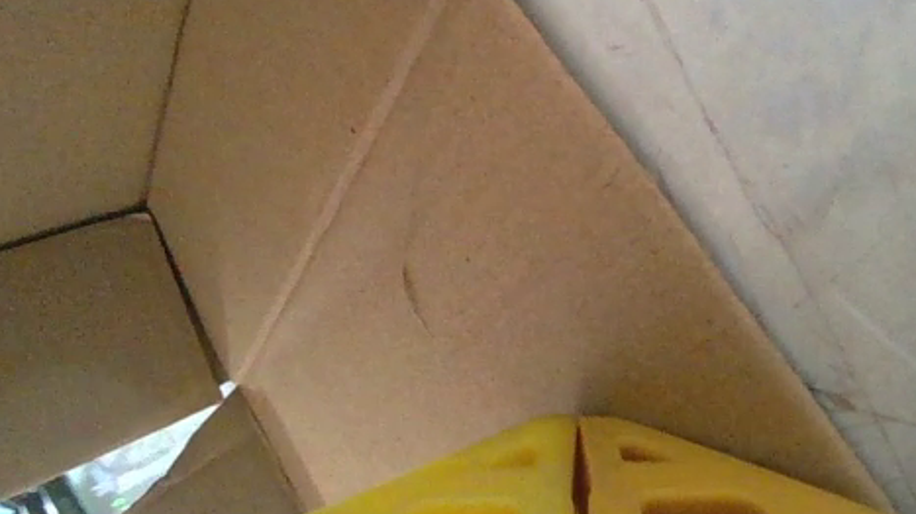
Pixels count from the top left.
[request] How far away is the box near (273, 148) from the hand's fingertips?
[reply] about 7.0 cm
